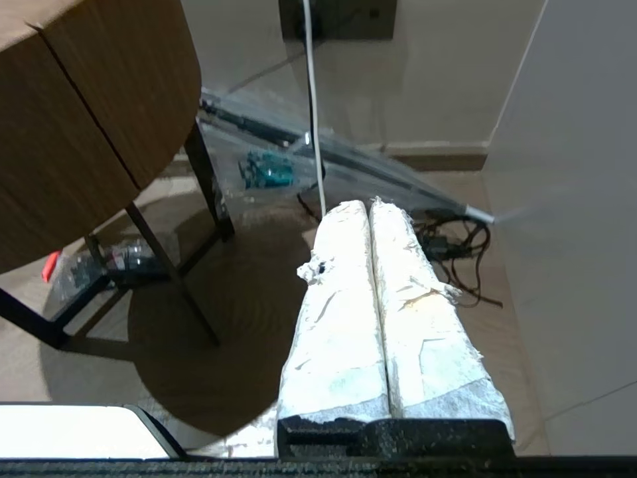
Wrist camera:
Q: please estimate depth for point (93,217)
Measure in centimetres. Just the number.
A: 35.0
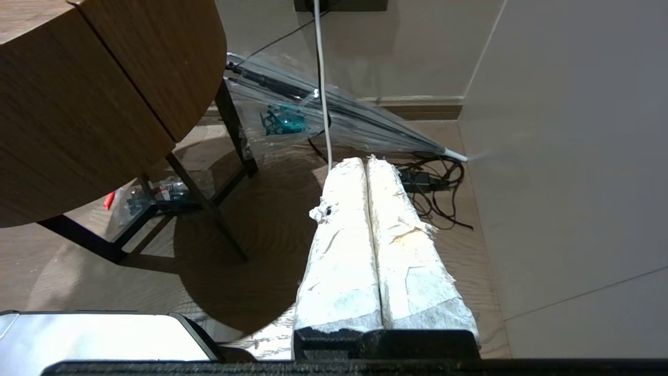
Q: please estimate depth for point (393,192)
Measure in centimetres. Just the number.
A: 9.4
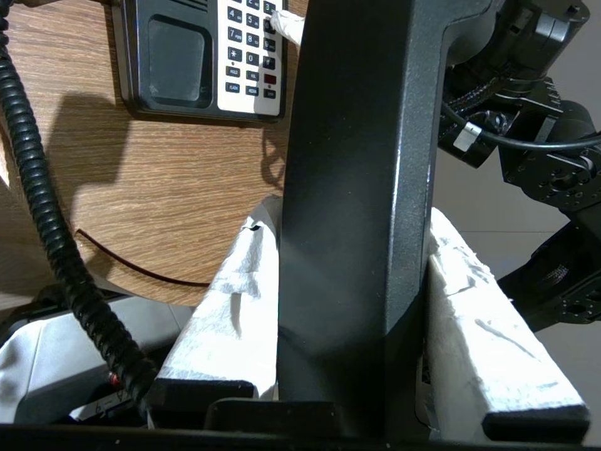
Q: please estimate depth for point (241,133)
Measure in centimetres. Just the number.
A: 39.6
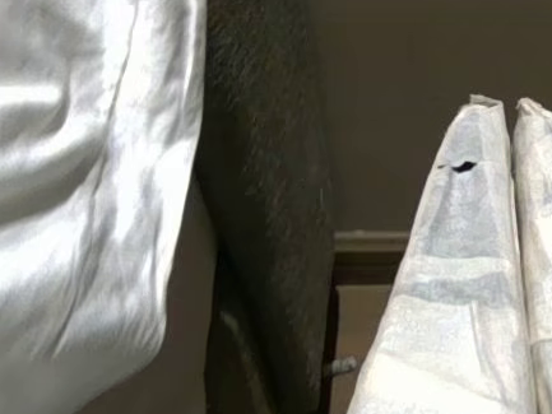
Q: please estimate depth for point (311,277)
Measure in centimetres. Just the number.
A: 72.7
